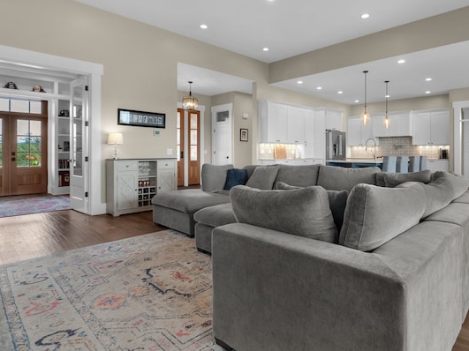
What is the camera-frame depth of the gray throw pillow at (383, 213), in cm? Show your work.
Edge pixels: (343, 216), (422, 216)
True size across the line of sight: about 34.7 cm
Size in the image = 422 - 343 = 79 px
Focal length: about 300 px
Depth = focal length * true size / size in the image = 300 * 34.7 / 79 = 131.8 cm
